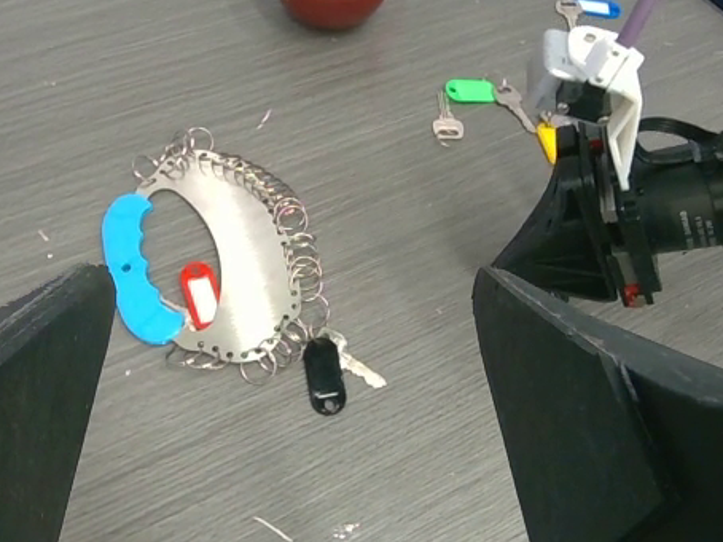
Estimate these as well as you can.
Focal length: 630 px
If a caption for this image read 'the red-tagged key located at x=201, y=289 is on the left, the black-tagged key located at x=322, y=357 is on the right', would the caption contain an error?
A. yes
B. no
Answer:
B
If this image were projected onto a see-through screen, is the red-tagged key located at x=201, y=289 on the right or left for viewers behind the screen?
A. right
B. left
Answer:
A
